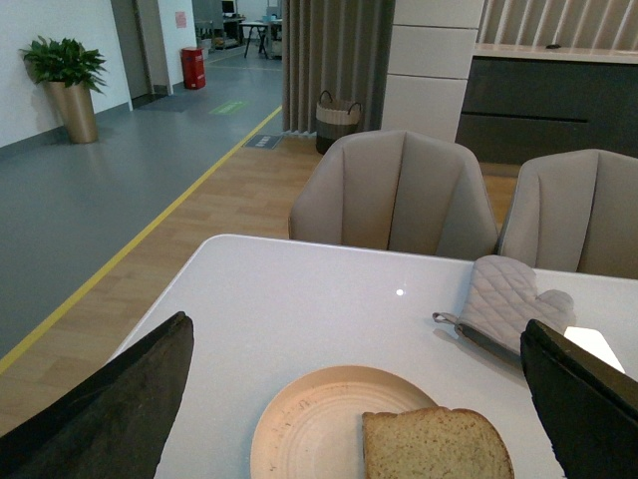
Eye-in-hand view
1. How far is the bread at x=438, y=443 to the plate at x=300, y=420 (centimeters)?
15.2 cm
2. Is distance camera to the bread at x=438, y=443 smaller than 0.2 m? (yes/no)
No
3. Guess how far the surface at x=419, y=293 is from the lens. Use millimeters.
686 mm
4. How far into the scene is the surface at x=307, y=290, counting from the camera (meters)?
0.693 m
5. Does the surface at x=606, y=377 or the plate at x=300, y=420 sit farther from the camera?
The plate at x=300, y=420
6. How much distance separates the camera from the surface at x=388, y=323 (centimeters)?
61.3 cm
